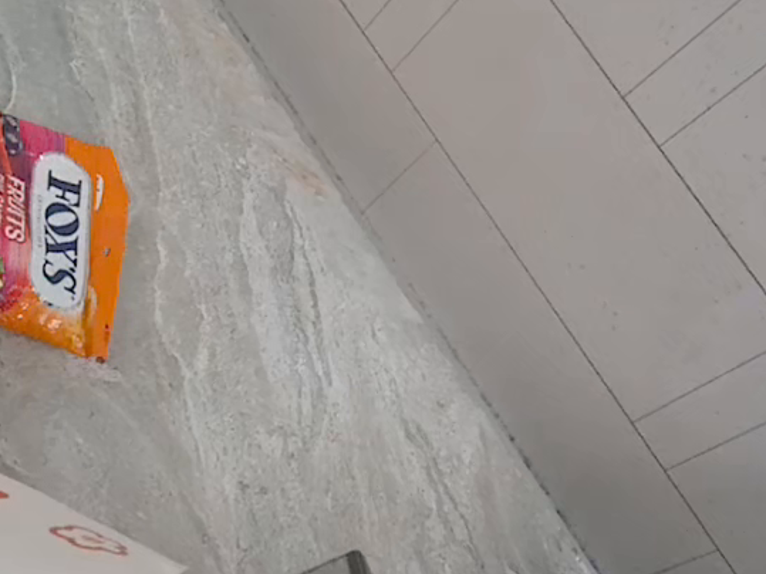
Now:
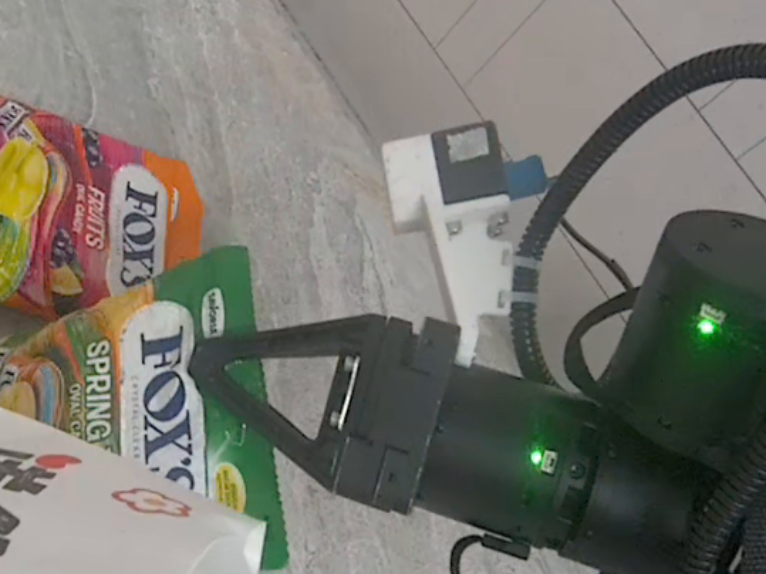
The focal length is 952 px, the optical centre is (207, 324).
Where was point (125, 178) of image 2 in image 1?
[47, 166]
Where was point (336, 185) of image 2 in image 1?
[265, 171]
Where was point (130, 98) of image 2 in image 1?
[51, 81]
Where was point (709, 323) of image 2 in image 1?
moved
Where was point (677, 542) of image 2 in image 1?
moved
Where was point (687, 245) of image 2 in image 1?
moved
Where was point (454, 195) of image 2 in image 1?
moved
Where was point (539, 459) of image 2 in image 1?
moved
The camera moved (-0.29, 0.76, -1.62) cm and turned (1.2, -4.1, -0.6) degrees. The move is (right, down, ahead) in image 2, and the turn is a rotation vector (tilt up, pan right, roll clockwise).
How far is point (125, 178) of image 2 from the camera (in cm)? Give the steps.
Same point in image 1: (47, 166)
Lens distortion: small, but non-square pixels can throw off triangulation
Estimated depth ≈ 58.6 cm
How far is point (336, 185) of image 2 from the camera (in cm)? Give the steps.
Same point in image 1: (265, 171)
Lens distortion: small, but non-square pixels can throw off triangulation
Estimated depth ≈ 69.9 cm
